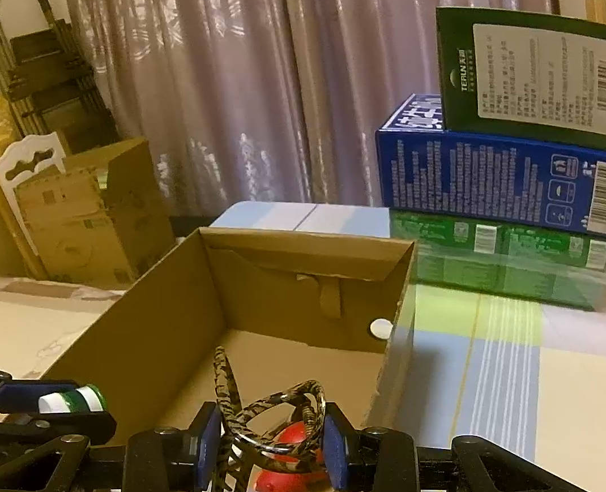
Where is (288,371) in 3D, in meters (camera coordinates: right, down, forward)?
(-0.013, 0.122, 0.402)

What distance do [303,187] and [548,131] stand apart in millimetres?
1333

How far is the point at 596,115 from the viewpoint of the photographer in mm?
321

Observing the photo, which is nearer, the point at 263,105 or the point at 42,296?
the point at 42,296

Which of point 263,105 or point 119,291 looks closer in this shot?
point 119,291

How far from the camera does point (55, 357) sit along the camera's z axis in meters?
0.882

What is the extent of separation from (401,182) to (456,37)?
0.166 metres

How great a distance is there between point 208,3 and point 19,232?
1.060 meters

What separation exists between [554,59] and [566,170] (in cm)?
11.0

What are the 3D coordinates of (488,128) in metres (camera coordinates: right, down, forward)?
(0.182, -0.120, 0.380)

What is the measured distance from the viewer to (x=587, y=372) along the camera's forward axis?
1.118 feet

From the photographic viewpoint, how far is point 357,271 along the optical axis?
36.2 cm

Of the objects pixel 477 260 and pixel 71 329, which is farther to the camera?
pixel 71 329

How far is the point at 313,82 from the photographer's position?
1.363 metres

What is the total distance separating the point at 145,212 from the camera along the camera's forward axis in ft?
4.009

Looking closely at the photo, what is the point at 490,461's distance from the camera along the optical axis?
75mm

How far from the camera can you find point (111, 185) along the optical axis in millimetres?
1064

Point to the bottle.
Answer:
[76, 401]

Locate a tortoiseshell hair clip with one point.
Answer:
[227, 384]
